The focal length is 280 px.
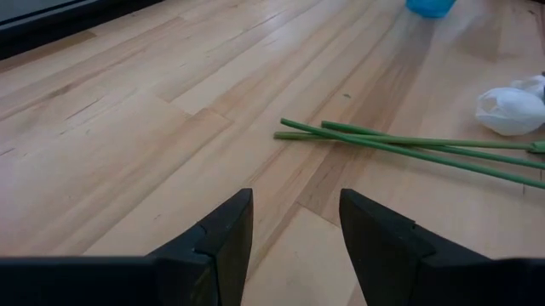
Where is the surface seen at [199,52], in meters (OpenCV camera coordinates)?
(-0.066, -0.092, 0.244)

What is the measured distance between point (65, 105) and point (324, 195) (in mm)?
183

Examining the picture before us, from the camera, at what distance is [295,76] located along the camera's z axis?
0.234 meters

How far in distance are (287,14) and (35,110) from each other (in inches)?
10.01

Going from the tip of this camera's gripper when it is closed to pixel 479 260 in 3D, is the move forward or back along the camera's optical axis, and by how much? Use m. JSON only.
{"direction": "back", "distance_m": 0.054}

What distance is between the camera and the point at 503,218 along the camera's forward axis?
0.161m

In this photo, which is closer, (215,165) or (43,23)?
(215,165)

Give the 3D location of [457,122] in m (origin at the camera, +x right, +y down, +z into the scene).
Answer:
(0.144, -0.026, 0.215)

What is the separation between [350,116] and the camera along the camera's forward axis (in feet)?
0.683

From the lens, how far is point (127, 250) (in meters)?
0.129

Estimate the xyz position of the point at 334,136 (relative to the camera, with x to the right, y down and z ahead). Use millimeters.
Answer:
(40, -13, 184)

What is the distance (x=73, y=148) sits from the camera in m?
0.164

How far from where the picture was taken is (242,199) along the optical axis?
0.093 m

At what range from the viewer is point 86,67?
215 millimetres

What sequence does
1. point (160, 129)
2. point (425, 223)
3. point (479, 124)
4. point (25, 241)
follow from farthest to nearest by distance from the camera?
point (479, 124), point (160, 129), point (425, 223), point (25, 241)

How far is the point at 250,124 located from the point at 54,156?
0.118 m

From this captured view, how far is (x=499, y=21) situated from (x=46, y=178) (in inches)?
20.05

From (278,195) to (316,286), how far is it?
0.052m

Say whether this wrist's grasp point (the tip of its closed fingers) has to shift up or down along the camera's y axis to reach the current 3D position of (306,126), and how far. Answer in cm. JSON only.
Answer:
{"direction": "up", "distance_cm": 3.9}

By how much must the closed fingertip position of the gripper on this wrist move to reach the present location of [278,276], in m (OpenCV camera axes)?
(-0.008, 0.038, 0.019)

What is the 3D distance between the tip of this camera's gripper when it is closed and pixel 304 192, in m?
0.051

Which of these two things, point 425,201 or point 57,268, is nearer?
point 57,268

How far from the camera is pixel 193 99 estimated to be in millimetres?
203

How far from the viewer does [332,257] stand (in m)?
0.136

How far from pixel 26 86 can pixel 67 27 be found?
76mm

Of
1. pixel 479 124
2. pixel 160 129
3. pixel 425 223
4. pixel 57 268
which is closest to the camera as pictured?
pixel 57 268
